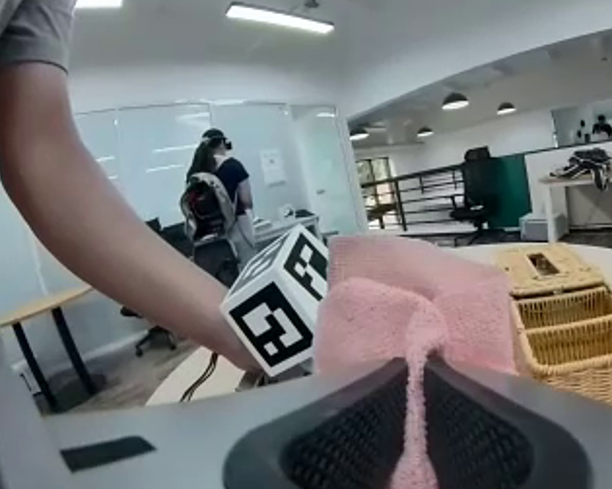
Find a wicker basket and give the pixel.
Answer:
(581, 317)

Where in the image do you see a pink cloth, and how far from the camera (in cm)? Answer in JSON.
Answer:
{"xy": [414, 325], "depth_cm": 11.1}

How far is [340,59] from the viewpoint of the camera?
14.444ft

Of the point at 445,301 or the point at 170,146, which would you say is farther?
the point at 170,146

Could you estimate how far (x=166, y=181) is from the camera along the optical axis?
3.516 meters

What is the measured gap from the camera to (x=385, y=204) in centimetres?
489.9

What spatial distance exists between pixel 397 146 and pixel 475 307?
5840mm

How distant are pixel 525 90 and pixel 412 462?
5.974 metres

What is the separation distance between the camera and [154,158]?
3.437m

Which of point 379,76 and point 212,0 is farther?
point 379,76

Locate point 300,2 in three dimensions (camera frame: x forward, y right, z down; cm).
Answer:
(330.4, -32.8, -313.8)

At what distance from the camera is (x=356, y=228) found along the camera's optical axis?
4.944 metres

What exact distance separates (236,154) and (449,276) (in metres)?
4.087

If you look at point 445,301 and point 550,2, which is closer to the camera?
point 445,301

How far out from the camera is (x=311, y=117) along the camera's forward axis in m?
4.419

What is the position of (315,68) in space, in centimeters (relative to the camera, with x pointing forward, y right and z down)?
(433.8, -0.5, -277.3)

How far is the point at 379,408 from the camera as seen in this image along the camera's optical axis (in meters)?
0.091

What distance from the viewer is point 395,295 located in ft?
0.390

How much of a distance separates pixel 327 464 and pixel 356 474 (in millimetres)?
16
